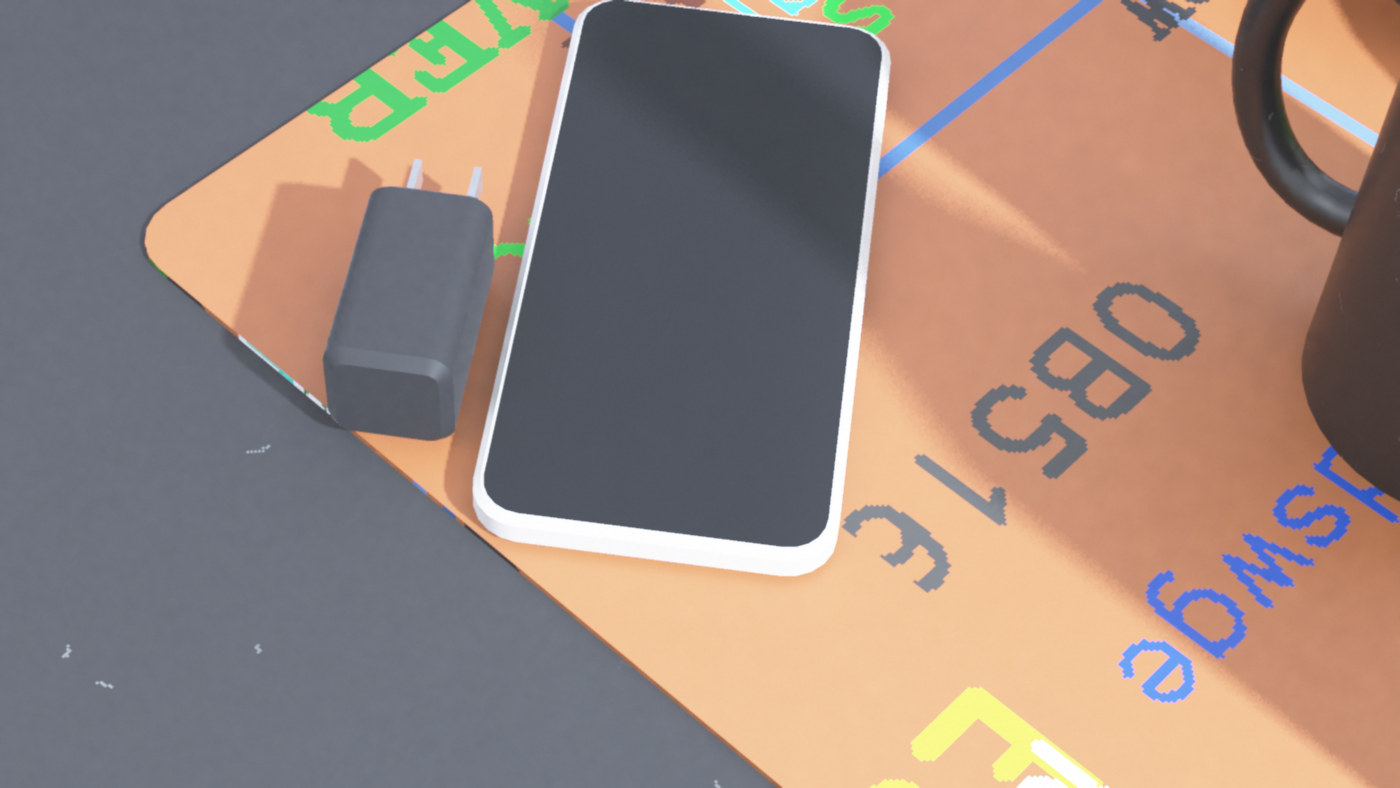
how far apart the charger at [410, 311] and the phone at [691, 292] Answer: 6.2 cm
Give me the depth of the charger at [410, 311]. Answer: 50.1 cm
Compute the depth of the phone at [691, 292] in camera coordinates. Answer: 53.0 cm
